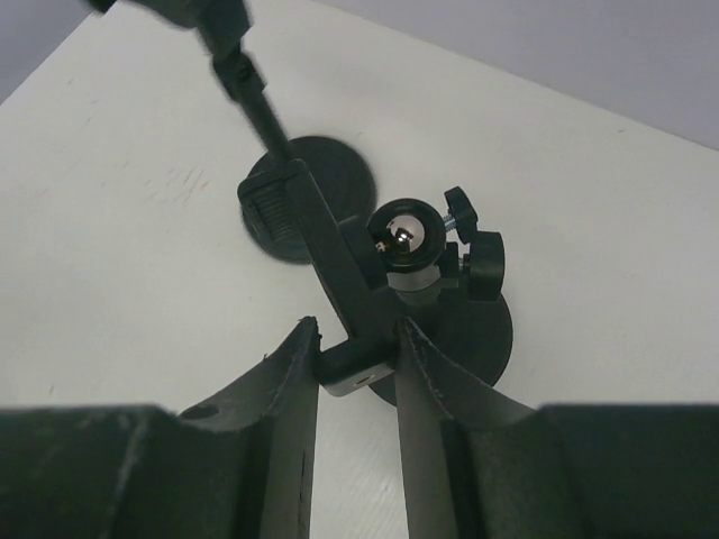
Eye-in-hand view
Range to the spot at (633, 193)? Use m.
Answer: Depth: 0.320 m.
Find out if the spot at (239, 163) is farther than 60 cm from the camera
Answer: nope
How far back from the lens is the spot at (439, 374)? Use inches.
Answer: It's 3.7 in away.
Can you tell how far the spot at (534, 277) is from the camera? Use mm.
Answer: About 311 mm.
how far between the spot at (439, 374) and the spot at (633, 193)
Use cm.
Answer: I get 30.2 cm.
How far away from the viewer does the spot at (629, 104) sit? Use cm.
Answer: Estimated at 33.4 cm.
